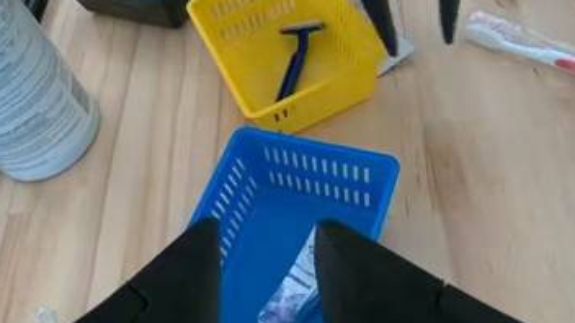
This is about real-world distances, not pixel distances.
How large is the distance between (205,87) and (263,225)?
156 millimetres

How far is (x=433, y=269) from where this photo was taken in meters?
0.35

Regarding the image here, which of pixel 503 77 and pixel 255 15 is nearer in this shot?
pixel 503 77

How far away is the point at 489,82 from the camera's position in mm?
423

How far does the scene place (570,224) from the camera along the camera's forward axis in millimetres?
353

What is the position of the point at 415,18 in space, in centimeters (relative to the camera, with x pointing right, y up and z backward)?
(10.9, 12.4, -47.3)

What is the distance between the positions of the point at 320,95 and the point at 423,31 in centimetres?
13.2

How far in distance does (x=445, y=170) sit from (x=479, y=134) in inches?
1.53

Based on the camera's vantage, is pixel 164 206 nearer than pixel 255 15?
Yes

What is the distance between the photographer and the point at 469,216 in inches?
14.45

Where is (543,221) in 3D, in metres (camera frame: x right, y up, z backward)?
(0.160, -0.038, -0.357)

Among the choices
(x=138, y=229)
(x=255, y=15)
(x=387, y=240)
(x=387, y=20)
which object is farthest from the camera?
(x=255, y=15)

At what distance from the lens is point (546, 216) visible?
1.178ft

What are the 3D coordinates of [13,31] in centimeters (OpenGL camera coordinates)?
(-19.6, 9.3, -35.5)

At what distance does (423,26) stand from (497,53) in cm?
6.3

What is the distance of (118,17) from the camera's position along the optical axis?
55.0 centimetres

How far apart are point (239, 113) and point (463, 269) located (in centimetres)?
21.2

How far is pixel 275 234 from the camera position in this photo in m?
0.38

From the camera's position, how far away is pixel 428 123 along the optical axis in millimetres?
411

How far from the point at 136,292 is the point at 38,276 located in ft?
1.23

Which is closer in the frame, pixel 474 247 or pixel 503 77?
pixel 474 247

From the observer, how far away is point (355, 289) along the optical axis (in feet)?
0.28

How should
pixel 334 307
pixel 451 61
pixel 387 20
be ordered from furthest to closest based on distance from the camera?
pixel 451 61 → pixel 387 20 → pixel 334 307
